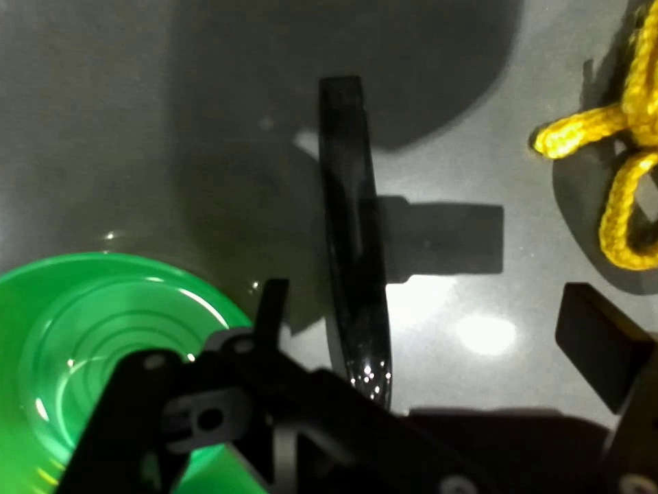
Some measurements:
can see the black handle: yes
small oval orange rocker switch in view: no
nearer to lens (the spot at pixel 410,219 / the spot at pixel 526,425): the spot at pixel 526,425
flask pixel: not found
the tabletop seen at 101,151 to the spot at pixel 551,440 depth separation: 11 cm
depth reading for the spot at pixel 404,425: 8 cm
